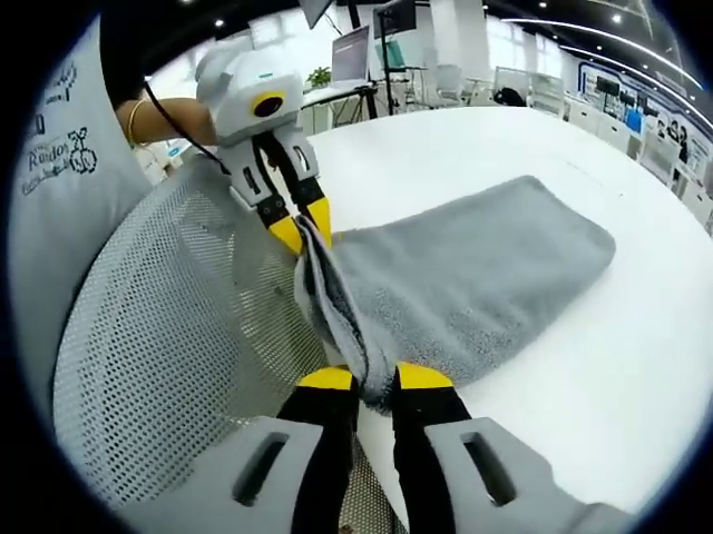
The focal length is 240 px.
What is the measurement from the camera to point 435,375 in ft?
0.293

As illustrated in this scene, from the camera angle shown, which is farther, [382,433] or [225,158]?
[225,158]

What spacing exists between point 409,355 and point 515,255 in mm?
140

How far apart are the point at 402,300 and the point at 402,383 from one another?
97mm

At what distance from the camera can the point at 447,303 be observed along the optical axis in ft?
0.574

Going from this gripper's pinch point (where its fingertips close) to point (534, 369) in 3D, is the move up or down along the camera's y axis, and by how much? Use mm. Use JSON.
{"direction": "down", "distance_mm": 31}

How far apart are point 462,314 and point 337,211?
217 mm

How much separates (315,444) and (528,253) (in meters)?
0.231

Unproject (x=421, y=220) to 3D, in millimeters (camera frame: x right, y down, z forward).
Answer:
(56, -41, 243)

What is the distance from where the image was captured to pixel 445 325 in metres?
0.159

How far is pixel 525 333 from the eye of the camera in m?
0.142

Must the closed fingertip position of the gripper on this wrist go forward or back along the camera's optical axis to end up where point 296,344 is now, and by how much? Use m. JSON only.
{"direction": "forward", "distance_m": 0.046}

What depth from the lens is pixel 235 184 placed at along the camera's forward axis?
0.166 m

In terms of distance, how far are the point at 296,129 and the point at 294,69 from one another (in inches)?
2.78

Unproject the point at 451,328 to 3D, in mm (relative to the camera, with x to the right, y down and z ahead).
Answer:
(59, 50, 157)

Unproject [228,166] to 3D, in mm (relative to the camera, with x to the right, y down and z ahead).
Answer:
(-117, -78, 161)

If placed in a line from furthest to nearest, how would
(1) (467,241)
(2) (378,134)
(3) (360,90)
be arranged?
(3) (360,90)
(2) (378,134)
(1) (467,241)

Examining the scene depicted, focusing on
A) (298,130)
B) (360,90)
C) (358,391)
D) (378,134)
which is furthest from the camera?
(360,90)

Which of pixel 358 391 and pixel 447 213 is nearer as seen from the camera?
pixel 358 391

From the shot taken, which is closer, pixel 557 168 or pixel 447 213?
pixel 447 213

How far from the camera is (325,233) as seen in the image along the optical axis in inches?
8.22

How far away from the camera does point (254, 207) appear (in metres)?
0.178

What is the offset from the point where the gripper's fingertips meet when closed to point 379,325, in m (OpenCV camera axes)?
(-0.004, -0.008, 0.038)

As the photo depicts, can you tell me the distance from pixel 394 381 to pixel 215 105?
0.678 feet

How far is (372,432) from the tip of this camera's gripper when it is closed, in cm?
6.5

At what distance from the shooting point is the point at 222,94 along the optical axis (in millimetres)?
109

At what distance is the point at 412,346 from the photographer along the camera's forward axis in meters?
0.152
